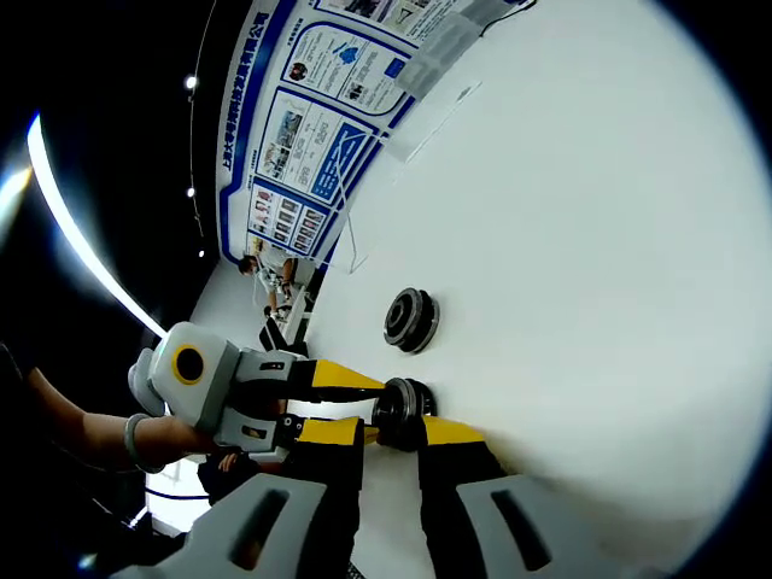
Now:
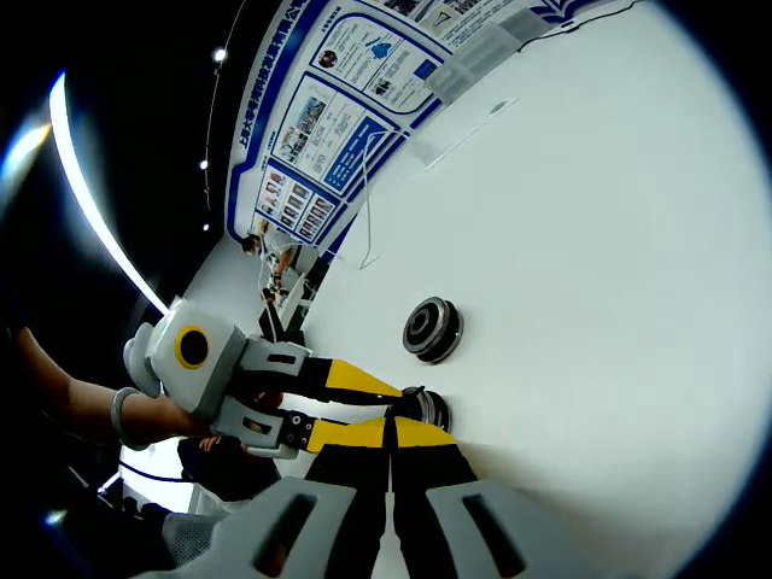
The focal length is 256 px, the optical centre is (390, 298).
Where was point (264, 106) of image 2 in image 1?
[242, 127]
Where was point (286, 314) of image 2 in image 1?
[291, 328]
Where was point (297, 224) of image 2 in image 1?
[291, 239]
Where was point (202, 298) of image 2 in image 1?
[204, 324]
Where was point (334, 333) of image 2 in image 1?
[328, 338]
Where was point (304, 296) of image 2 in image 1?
[307, 308]
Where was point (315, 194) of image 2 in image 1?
[304, 207]
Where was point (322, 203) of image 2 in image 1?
[313, 214]
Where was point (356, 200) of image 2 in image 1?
[345, 207]
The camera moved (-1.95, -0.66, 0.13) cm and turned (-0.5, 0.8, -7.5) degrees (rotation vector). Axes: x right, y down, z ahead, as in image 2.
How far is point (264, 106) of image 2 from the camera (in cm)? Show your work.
Match in image 1: (242, 127)
Lens distortion: too large to triangulate
Depth by eye ≈ 183.0 cm
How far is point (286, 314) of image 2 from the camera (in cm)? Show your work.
Match in image 1: (291, 328)
Lens distortion: small
Corrected for the turn = (291, 328) rotated by (0.5, -0.8, 7.5) degrees = (284, 312)
Disparity in x = 284 − 286 = -2 px, too small to triangulate
Depth by eye ≈ 199.5 cm
